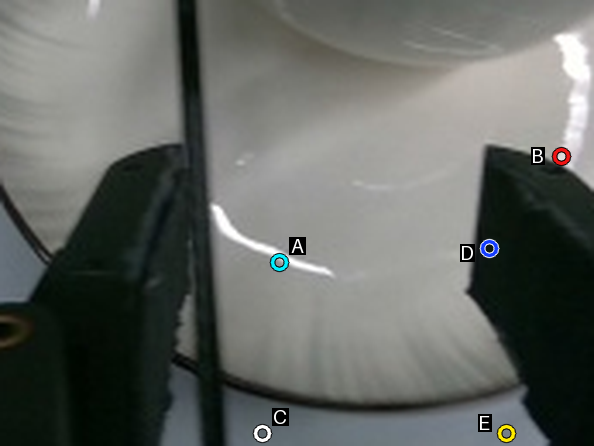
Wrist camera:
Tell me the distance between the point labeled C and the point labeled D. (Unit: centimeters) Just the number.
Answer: 8.6
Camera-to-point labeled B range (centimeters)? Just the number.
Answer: 18.4
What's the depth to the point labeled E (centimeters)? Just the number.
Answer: 17.2
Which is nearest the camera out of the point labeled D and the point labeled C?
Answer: point labeled D
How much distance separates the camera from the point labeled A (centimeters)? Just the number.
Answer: 17.1
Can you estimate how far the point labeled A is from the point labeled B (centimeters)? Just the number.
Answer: 7.4
